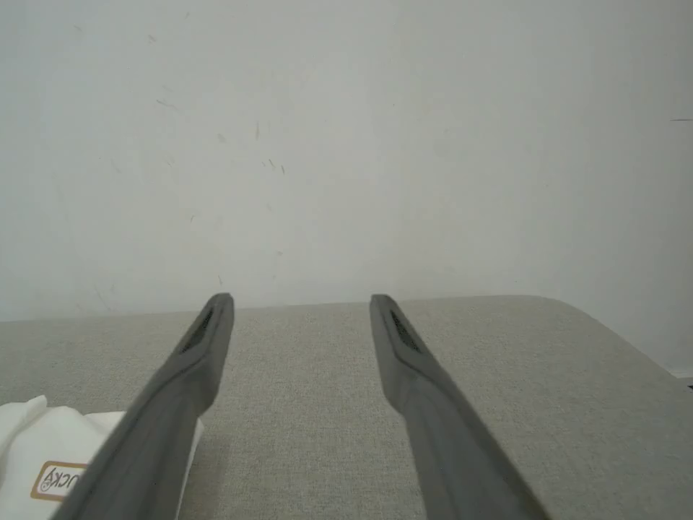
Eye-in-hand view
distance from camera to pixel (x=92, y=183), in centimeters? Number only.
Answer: 58.8
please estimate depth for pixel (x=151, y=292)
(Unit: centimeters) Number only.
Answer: 67.5
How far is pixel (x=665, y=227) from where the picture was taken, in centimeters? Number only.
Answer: 64.9
